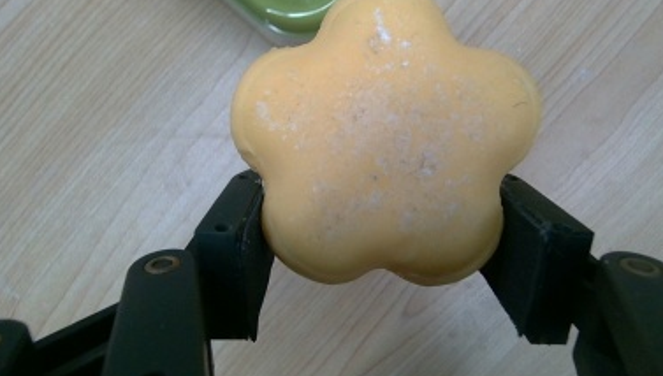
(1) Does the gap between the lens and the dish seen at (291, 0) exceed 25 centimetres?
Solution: No.
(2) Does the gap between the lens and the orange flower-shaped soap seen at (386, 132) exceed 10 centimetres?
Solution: No.
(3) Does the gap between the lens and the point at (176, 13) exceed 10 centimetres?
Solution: Yes.
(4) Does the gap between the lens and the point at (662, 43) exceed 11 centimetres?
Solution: Yes.
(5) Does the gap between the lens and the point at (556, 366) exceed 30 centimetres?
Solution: No.
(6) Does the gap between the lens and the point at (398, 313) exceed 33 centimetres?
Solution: No.
